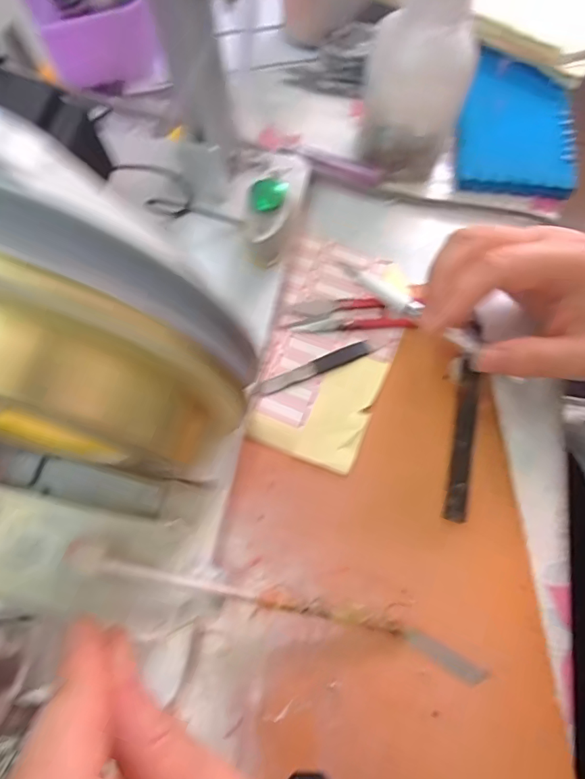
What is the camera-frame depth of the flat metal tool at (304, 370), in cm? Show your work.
Opposite edges: (250, 396), (370, 345)
Real size across the view ≈ 8.2 cm
Size in the image = √((370 − 250)² + (396 − 345)²) = 130 px
Focal length ≈ 470 px
Distance from the camera = focal length × real size / size in the image = 470 × 8.2 / 130 = 29.6 cm
